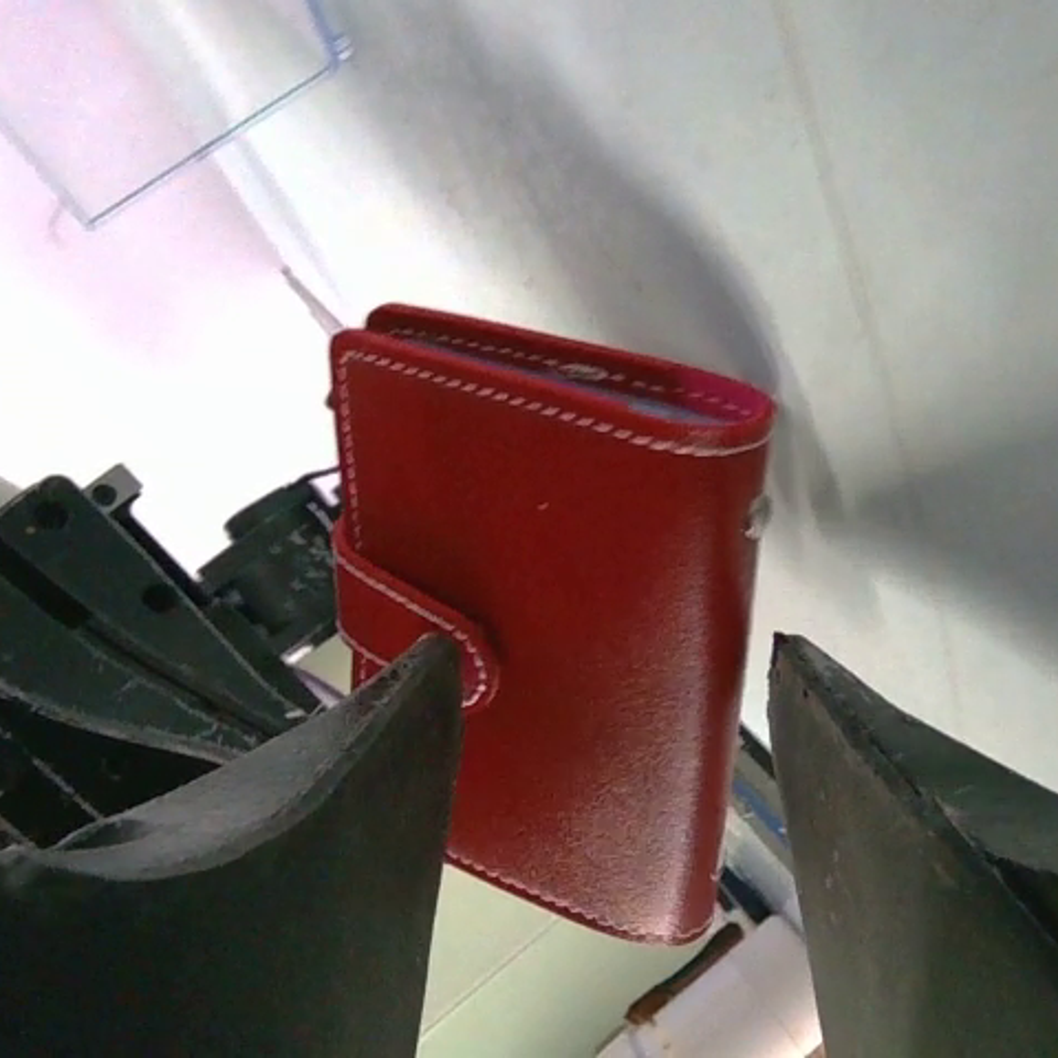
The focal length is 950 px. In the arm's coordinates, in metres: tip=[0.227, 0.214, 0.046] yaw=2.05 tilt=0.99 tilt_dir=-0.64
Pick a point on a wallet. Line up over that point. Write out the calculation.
Wallet: at (549, 457)
Where the gripper would land: (614, 642)
Offset right in the picture ≈ -0.023 m
Offset up in the picture ≈ 0.022 m
Picture right, in the arm's axes = (cos(yaw), sin(yaw)) = (cos(2.05), sin(2.05)) = (-0.461, 0.887)
Picture up, in the arm's axes = (-sin(yaw), cos(yaw)) = (-0.887, -0.461)
Move = offset right * picture right + offset up * picture up = -0.023 * (-0.461, 0.887) + 0.022 * (-0.887, -0.461) = (-0.009, -0.031) m
Goal = tip + move = (0.227, 0.214) + (-0.009, -0.031) = (0.218, 0.183) m
Length of the move = sqrt((-0.009)^2 + (-0.031)^2) = 0.032 m
Lined up before the move (within 0.02 m)? 0.032 >= 0.02, so no
